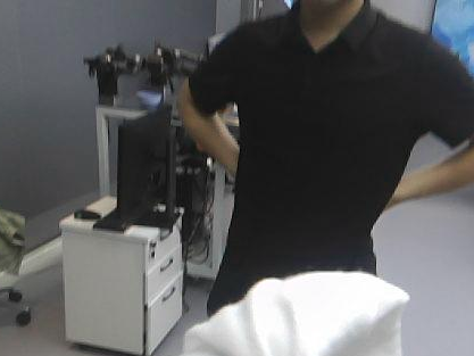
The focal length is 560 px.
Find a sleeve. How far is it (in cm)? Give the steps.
Pixel: (455, 108)
Opposite edges: (421, 115), (466, 70)
Apparent span = sqrt((466 - 421)^2 + (115 - 70)^2) = 64 px
True span ≈ 12.7 cm
Depth = focal length * true span / apparent span = 560 * 12.7 / 64 = 111.1 cm
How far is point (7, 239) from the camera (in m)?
2.93
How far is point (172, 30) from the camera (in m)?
5.15
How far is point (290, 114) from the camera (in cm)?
122.7
